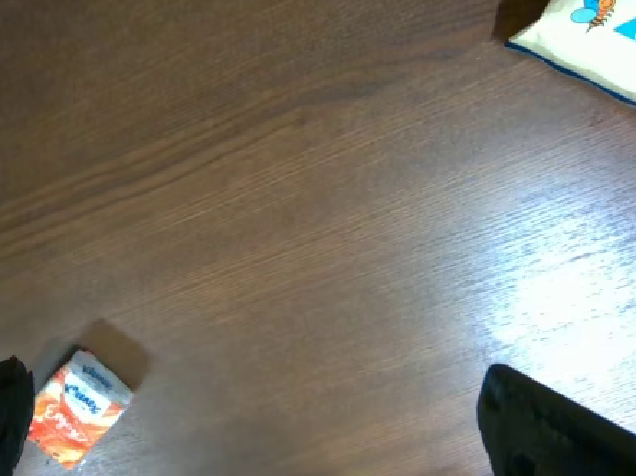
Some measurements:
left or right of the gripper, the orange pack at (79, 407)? left
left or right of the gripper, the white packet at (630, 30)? right
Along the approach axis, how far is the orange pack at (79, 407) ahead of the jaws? 17.5 cm
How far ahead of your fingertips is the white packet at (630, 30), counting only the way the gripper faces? 18.6 cm
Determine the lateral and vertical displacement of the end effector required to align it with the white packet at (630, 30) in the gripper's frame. 19.3 cm to the right, 5.9 cm up
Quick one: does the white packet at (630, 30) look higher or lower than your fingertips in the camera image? higher
